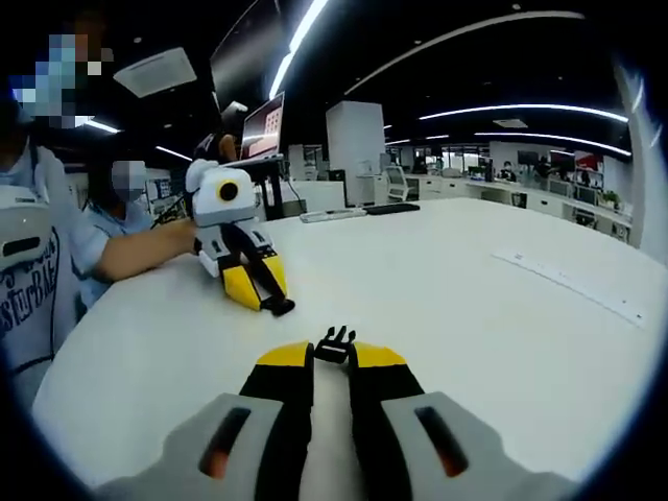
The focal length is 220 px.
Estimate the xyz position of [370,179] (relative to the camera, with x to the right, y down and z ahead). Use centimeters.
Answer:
(77.1, -142.4, 434.9)

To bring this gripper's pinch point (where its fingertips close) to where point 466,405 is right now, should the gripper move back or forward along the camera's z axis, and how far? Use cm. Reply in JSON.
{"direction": "back", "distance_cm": 5.3}

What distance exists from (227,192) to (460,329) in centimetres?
25.8

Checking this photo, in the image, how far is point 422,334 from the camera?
135mm

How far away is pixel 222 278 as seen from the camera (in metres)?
0.183

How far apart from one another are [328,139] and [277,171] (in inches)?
196.76

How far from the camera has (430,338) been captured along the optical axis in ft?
0.427

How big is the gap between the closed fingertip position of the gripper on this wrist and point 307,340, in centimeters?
3.4

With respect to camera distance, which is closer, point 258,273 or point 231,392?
point 231,392

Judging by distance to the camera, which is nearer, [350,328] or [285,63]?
[350,328]

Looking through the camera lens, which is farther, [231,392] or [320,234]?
[320,234]

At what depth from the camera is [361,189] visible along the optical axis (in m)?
4.551

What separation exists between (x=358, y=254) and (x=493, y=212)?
50.0cm

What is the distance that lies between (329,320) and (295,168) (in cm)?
604.1

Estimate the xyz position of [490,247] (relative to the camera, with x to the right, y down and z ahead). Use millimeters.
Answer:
(235, 0, 268)

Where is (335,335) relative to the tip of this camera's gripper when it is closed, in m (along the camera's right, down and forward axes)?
(-0.009, 0.006, 0.018)

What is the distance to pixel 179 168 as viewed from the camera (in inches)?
179.85

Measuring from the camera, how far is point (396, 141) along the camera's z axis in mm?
5366

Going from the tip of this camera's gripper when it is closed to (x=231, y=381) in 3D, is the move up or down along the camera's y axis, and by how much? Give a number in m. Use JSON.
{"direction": "down", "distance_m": 0.026}

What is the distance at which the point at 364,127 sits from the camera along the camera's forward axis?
4545mm

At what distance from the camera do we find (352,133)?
4.498 metres

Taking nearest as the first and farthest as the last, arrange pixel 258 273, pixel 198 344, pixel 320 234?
pixel 198 344 → pixel 258 273 → pixel 320 234

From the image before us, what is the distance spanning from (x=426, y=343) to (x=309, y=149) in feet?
20.219

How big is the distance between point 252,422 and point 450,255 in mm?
284

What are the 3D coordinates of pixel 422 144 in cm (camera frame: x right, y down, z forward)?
(241.1, -278.4, 510.3)

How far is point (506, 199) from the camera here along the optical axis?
6.812 feet

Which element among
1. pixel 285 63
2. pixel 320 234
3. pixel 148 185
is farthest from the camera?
pixel 148 185
